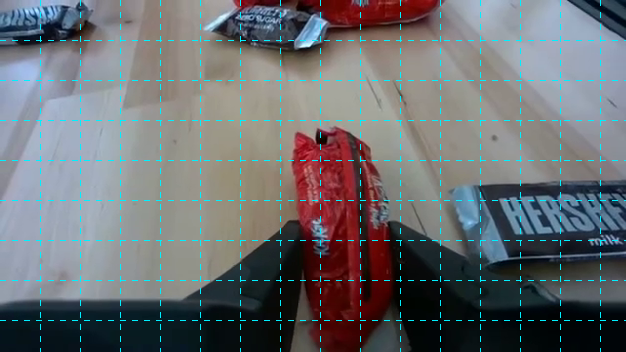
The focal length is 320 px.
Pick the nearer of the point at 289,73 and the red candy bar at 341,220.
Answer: The red candy bar at 341,220
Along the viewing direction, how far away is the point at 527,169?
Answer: 12.8 cm
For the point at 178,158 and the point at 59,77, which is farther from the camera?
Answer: The point at 59,77
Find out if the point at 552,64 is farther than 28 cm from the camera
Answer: Nope
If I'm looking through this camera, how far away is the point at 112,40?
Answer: 20.4 cm
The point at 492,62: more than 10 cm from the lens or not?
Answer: Yep
